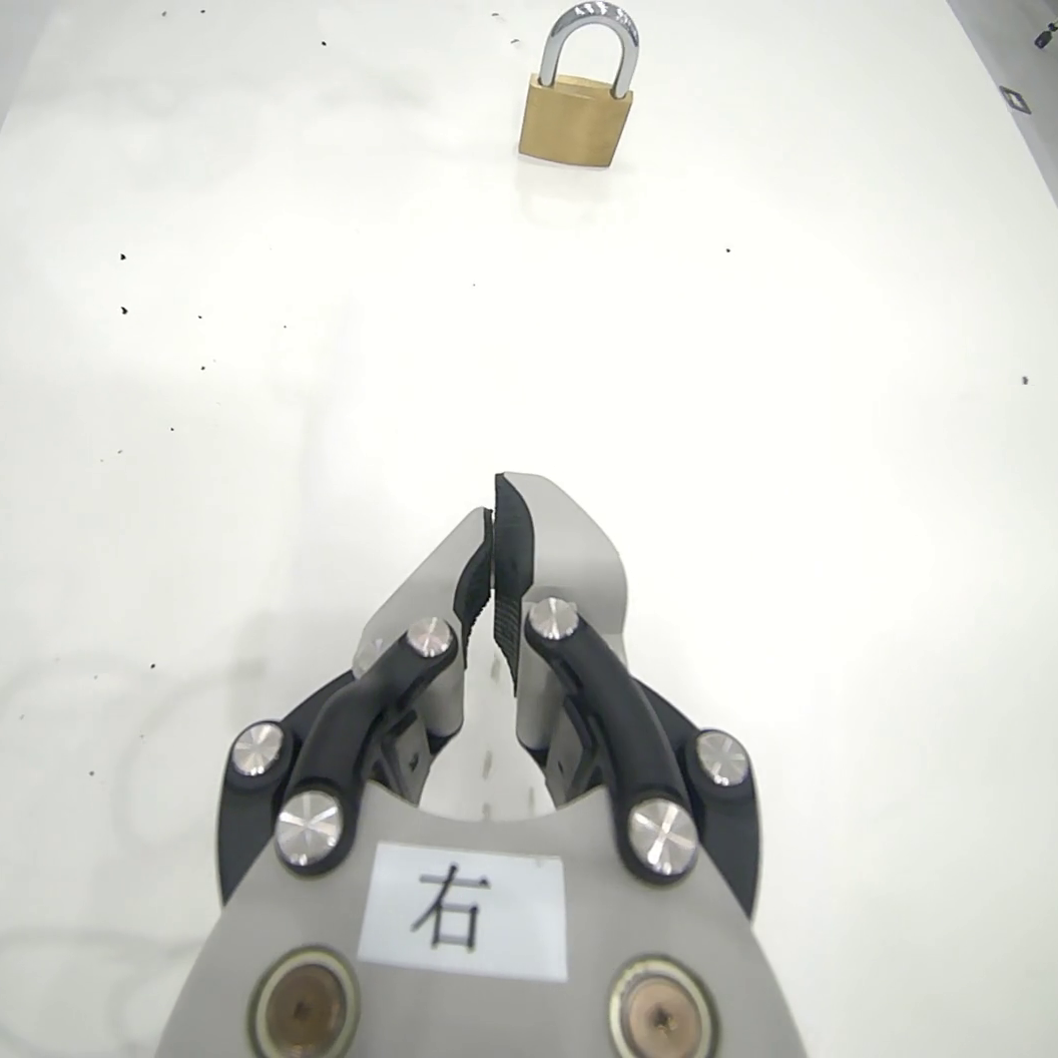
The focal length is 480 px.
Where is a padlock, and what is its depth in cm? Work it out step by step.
Position in the image: (575, 119)
Endpoints: (537, 73), (630, 91)
Size in the image = √((630 − 537)² + (91 − 73)²) = 95 px
Actual size ≈ 4.0 cm
Distance = focal length × actual size / size in the image = 480 × 4.0 / 95 = 20.2 cm
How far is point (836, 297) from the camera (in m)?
0.207
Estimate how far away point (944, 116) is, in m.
0.245
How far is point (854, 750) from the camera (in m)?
0.160
